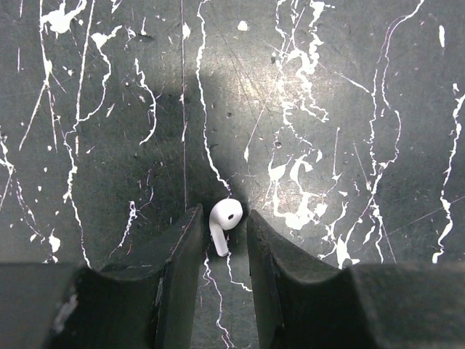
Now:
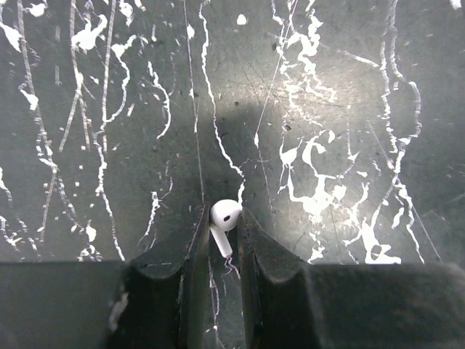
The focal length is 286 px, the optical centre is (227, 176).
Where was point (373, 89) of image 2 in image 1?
[362, 113]
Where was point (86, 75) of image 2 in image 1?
[56, 64]
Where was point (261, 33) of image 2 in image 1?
[261, 44]
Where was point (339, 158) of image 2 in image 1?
[324, 177]
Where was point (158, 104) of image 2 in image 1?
[143, 107]
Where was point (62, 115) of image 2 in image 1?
[24, 109]
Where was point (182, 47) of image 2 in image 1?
[175, 47]
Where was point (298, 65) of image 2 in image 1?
[296, 81]
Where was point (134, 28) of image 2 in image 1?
[121, 17]
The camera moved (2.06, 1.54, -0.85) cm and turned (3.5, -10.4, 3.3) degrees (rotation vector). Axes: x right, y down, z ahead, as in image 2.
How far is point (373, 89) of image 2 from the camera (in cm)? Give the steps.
In image 1: (362, 113)
Lens distortion: small
Corrected for the turn = (362, 113) rotated by (-3.5, 10.4, -3.3) degrees = (426, 115)
Disparity in x = 426 - 373 = 53 px
Pixels from centre = 426 - 227 = 199 px
Depth = (focal length * move right - pixels from centre * move ahead) / disparity = (286 * 2.06 - 199 * (-0.85)) / 53 = (589.16 - (-169.15)) / 53 = 758.31 / 53 = 14.3 cm
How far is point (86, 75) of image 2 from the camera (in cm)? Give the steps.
In image 1: (56, 64)
Lens distortion: small
Corrected for the turn = (56, 64) rotated by (-3.5, 10.4, -3.3) degrees = (118, 100)
Disparity in x = 118 - 86 = 32 px
Pixels from centre = 118 - 227 = -109 px
Depth = (focal length * move right - pixels from centre * move ahead) / disparity = (286 * 2.06 - (-109) * (-0.85)) / 32 = (589.16 - 92.65) / 32 = 496.51 / 32 = 15.5 cm
